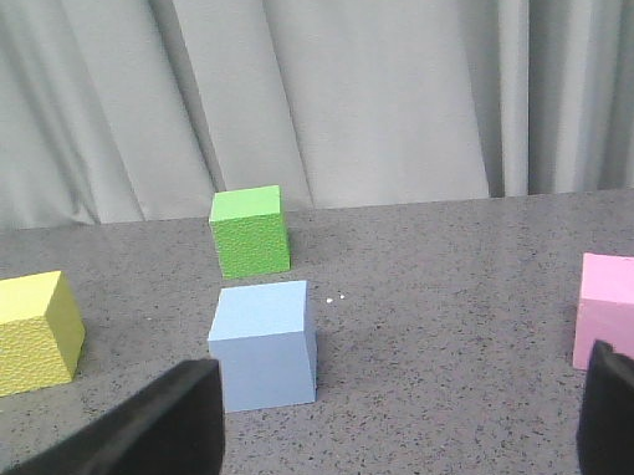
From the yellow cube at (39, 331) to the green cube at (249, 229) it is seven inches.
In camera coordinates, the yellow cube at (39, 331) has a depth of seventeen inches.
